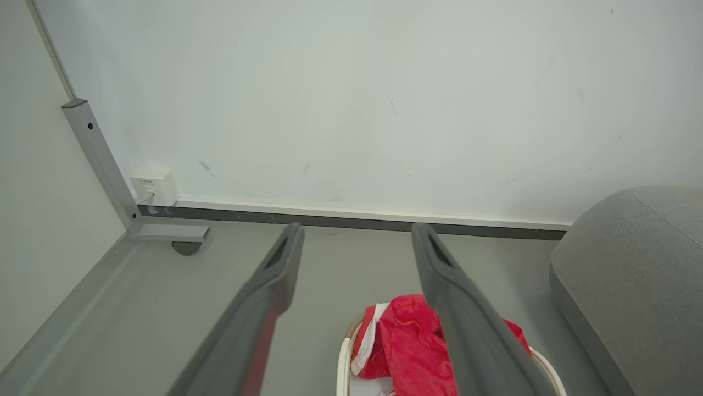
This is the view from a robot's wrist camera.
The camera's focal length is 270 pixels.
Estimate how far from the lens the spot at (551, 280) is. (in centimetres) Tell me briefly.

The spot at (551, 280) sits 62.5 centimetres from the camera.

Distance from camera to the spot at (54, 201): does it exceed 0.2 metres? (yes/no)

yes

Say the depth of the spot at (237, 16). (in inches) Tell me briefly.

The range from the camera to the spot at (237, 16) is 20.3 inches.

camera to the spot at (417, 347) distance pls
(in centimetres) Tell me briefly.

From the lens, the spot at (417, 347) is about 42.3 centimetres away.

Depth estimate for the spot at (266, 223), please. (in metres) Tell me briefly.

The range from the camera to the spot at (266, 223) is 0.824 metres.

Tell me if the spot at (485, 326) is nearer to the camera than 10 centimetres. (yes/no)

yes

